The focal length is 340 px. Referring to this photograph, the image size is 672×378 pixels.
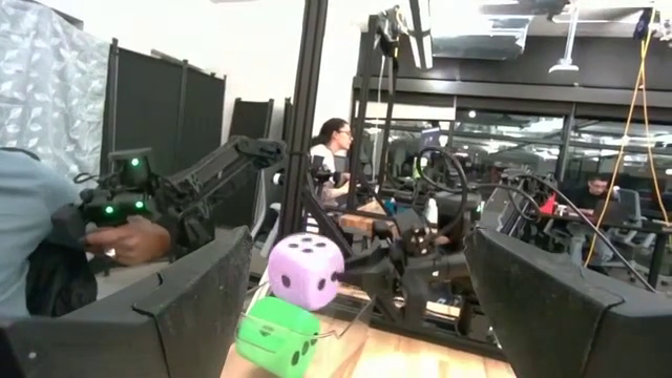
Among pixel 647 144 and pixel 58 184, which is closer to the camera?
pixel 58 184

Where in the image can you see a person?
(335, 158)

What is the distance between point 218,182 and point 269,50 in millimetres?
3491

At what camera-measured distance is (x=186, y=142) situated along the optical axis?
305.3 centimetres

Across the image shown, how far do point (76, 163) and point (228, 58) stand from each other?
2050mm

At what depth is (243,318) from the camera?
40.7 centimetres

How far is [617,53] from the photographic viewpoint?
3.39 meters

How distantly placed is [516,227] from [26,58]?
8.393 feet

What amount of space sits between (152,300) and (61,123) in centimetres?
265.3

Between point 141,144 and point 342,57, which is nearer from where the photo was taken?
point 141,144

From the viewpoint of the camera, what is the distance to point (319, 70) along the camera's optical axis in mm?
643

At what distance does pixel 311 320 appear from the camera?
1.467ft

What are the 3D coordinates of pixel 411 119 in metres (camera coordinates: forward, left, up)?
(4.305, -0.975, 0.849)

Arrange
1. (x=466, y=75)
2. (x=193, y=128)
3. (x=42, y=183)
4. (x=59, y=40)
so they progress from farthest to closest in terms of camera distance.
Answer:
(x=466, y=75) > (x=193, y=128) > (x=59, y=40) > (x=42, y=183)

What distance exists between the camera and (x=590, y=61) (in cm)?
347.8

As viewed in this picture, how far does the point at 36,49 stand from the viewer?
1951 millimetres

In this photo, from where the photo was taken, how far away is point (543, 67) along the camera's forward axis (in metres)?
3.65

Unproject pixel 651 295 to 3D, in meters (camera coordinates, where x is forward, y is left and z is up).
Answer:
(0.062, -0.058, -0.020)
